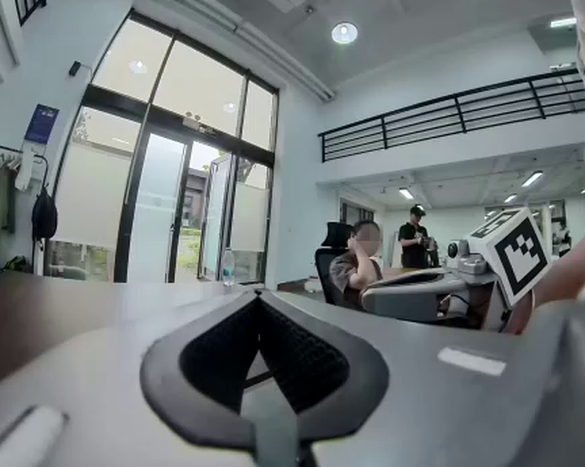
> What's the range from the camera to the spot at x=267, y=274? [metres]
approximately 3.935 metres
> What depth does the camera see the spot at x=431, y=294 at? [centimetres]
approximately 16.7 centimetres
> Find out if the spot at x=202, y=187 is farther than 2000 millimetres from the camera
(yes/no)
yes
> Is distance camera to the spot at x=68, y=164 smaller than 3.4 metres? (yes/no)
yes
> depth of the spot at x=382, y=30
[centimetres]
approximately 291.4 centimetres
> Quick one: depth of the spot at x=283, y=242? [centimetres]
approximately 395.1 centimetres
